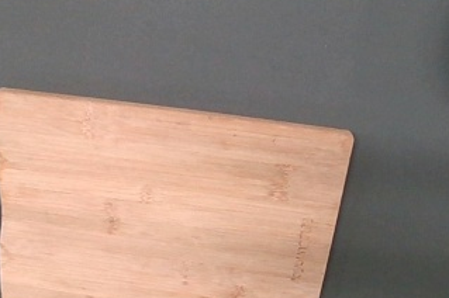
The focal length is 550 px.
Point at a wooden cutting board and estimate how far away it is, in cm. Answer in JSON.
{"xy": [168, 221], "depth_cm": 52.8}
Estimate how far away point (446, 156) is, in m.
0.490
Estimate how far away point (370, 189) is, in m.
0.508
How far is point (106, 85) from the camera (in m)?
0.497
